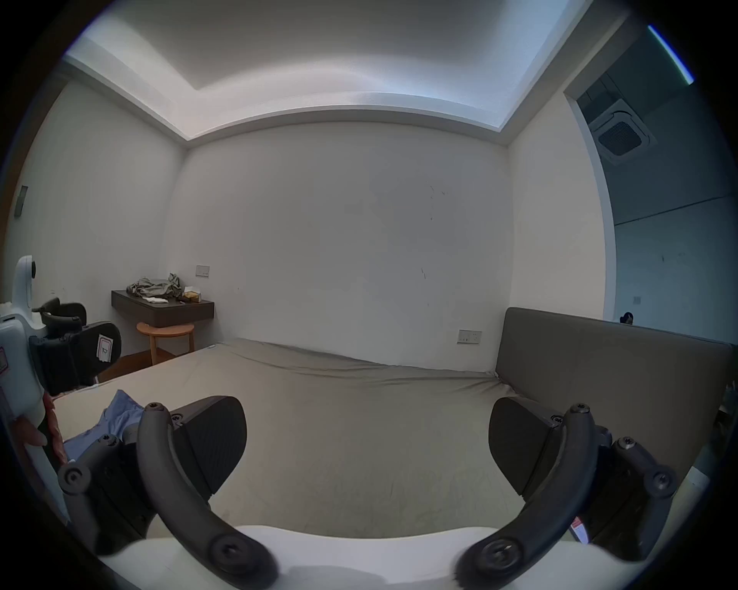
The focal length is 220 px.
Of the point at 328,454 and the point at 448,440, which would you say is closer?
the point at 328,454

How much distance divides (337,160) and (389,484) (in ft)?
6.107

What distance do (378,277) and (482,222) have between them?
2.835 ft

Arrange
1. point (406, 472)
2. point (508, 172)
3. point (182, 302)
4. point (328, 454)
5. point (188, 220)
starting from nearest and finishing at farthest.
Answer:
point (406, 472) → point (328, 454) → point (182, 302) → point (508, 172) → point (188, 220)

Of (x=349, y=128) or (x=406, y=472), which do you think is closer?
(x=406, y=472)

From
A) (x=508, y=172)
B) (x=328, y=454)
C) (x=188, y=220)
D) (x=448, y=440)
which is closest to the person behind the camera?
(x=328, y=454)

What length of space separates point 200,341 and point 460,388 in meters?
2.107

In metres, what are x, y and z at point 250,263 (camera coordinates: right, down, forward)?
(-0.907, -0.246, 1.510)

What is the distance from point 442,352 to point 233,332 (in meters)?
1.617

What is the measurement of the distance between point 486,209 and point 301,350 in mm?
1696

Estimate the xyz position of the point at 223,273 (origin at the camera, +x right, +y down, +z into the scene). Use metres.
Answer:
(-1.189, -0.177, 1.527)

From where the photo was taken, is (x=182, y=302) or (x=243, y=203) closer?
(x=182, y=302)

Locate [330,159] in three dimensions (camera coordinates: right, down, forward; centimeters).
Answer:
(-29.6, -103.6, 145.0)

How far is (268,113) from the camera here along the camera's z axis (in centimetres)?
131.5

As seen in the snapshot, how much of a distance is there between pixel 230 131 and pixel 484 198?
7.701 feet

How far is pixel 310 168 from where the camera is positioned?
4.794 feet

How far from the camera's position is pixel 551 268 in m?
0.958

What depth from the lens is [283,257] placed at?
1492 mm

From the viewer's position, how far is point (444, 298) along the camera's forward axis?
1430 mm

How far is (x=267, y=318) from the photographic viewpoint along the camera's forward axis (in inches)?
59.52

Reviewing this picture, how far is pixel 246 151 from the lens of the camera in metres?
1.486

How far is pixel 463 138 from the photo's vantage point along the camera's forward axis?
4.521 feet

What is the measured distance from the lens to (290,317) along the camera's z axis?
59.04 inches
